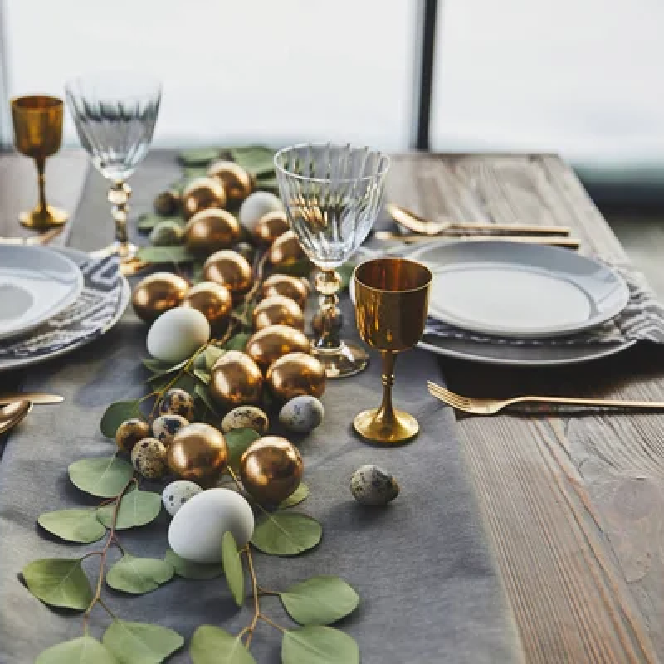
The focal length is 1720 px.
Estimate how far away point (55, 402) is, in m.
1.42
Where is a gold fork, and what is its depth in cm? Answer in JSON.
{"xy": [507, 402], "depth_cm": 141.0}
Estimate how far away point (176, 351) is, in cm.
145.6
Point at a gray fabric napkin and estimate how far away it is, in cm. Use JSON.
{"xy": [42, 339], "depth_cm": 151.5}
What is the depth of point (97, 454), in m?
1.34
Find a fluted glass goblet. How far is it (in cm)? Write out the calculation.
Location: (331, 228)
Edges: (329, 143), (336, 377)
Apparent size = √((336 − 329)² + (377 − 143)²) = 234 px
True size ≈ 19.9 cm
Depth = focal length × true size ÷ apparent size = 1720 × 19.9 ÷ 234 = 146.3 cm
